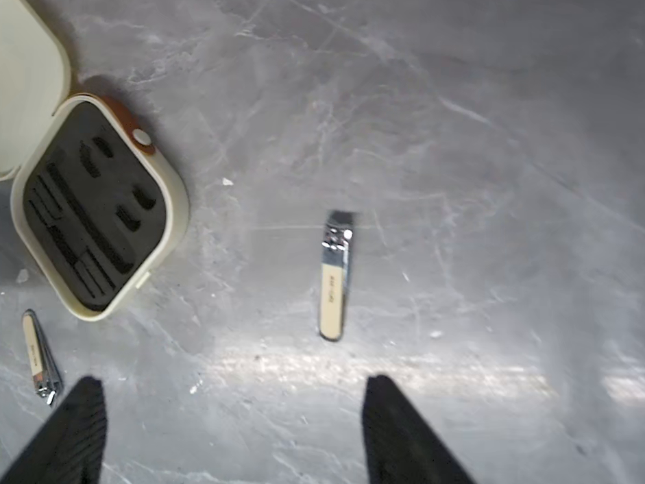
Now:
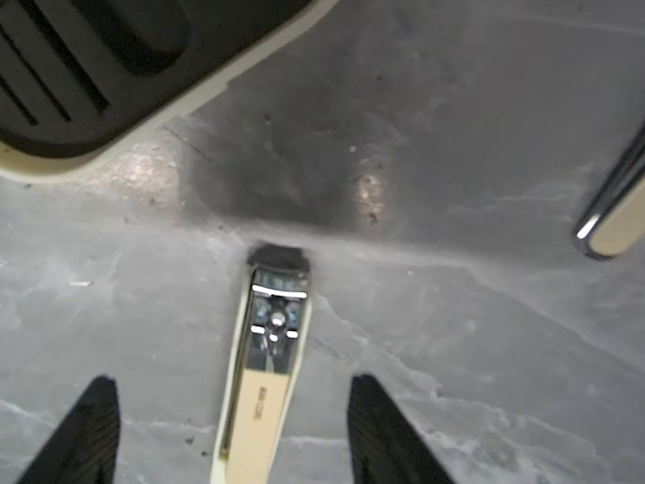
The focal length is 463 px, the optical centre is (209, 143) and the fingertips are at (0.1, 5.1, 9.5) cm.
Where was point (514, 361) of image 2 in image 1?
[325, 415]
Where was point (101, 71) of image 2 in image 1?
[111, 273]
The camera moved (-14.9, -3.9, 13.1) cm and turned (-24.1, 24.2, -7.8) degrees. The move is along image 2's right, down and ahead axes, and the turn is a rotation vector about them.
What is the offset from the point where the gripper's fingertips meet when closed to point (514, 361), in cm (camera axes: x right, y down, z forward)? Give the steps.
In image 1: (325, 415)
Lens distortion: small
Without the rotation = (325, 415) rotated by (24.1, -24.2, 7.8) degrees = (101, 191)
Shift in x = 101 − 514 = -413 px
Pixels from centre = 101 − 209 = -108 px
Depth = (focal length × move right − pixels from centre × move ahead) / shift = (463 × (-14.9) − (-108) × 13.1) / (-413) = (-6898.7 − (-1414.8)) / (-413) = -5483.9 / (-413) = 13.3 cm
Right of the camera ≈ 8.8 cm
Down from the camera ≈ 5.9 cm
Offset = (right, down, depth) − fingertips = (8.8, 5.9, 13.3) − (0.1, 5.1, 9.5) = (8.7, 0.8, 3.8) cm
Between the fingers? no
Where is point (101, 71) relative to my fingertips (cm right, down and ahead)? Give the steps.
In image 1: (111, 273)
Lens distortion: small
Without the rotation = (111, 273) rotated by (24.1, -24.2, 7.8) degrees = (-132, 45)
Shift in x = -132 − 101 = -233 px
Pixels from centre = -132 − 209 = -341 px
Depth = (focal length × move right − pixels from centre × move ahead) / shift = (463 × (-14.9) − (-341) × 13.1) / (-233) = (-6898.7 − (-4467.1)) / (-233) = -2431.6 / (-233) = 10.4 cm
Right of the camera = (x − centre x) × depth / focal length = (101 − 209) × 10.4 / 463 = -2.4 cm
Down from the camera = (y − centre y) × depth / focal length = (71 − 143) × 10.4 / 463 = -1.6 cm
Offset = (right, down, depth) − fingertips = (-2.4, -1.6, 10.4) − (0.1, 5.1, 9.5) = (-2.5, -6.7, 0.9) cm
Between the fingers? no
